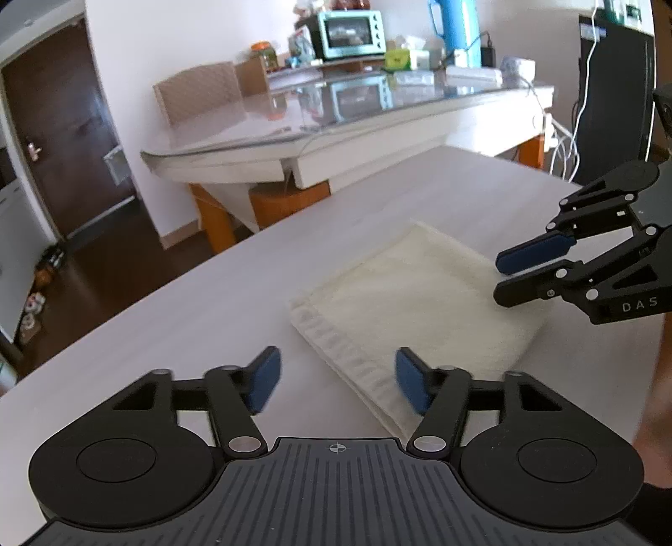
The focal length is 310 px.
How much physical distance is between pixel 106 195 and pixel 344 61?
100.31 inches

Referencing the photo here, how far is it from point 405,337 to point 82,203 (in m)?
3.424

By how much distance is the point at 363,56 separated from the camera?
1.513m

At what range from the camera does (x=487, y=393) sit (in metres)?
0.085

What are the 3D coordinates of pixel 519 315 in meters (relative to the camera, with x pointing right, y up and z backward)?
(0.129, -0.026, -0.193)

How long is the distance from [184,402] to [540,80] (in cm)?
157.0

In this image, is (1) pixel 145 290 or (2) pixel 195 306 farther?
(1) pixel 145 290

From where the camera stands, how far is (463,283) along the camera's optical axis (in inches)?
8.63

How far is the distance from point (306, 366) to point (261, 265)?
0.437ft

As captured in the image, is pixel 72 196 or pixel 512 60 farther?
pixel 72 196

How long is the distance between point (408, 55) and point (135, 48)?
136.3 centimetres

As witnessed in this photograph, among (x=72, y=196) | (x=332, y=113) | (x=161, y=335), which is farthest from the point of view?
(x=72, y=196)

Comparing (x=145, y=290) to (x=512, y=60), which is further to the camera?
(x=145, y=290)

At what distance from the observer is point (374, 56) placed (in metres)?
1.539

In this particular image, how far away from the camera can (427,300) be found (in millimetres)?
214

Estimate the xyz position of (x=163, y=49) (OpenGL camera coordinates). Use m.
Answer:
(-0.900, 1.190, -1.126)

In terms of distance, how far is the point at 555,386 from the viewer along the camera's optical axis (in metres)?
0.152

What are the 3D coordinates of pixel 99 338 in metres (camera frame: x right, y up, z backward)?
(-0.245, -0.063, -0.253)

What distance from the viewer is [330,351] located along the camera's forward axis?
7.66 inches

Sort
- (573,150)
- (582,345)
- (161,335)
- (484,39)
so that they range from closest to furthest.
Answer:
1. (582,345)
2. (161,335)
3. (484,39)
4. (573,150)

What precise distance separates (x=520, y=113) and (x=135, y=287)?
1.866 meters

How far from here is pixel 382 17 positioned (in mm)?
1405

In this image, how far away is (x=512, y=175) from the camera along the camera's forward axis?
37.0cm
